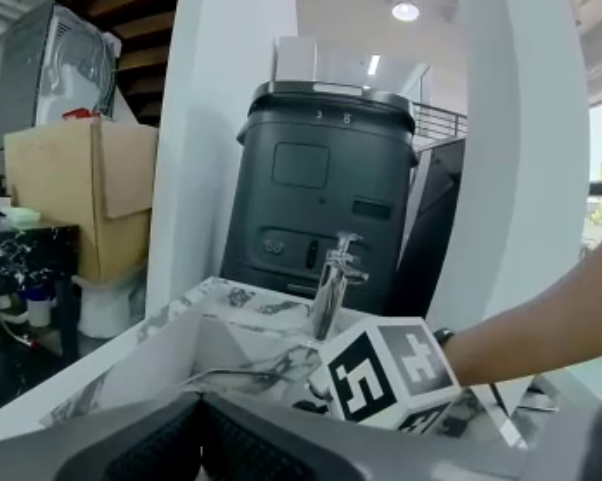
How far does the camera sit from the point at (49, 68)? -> About 79.4 cm.
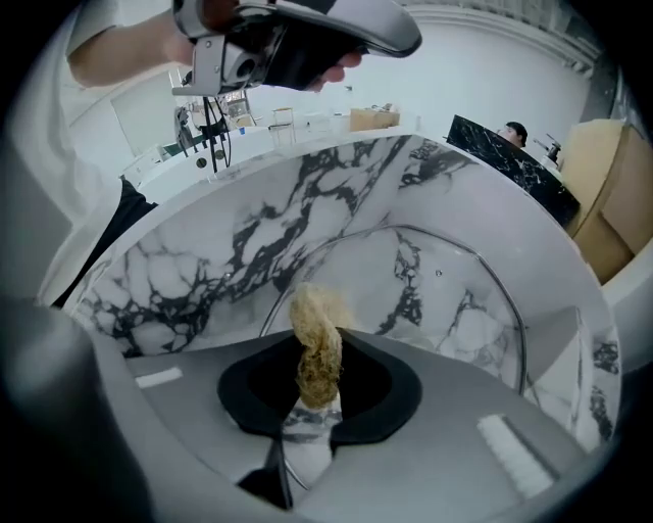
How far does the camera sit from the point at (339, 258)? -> About 23.0 cm.
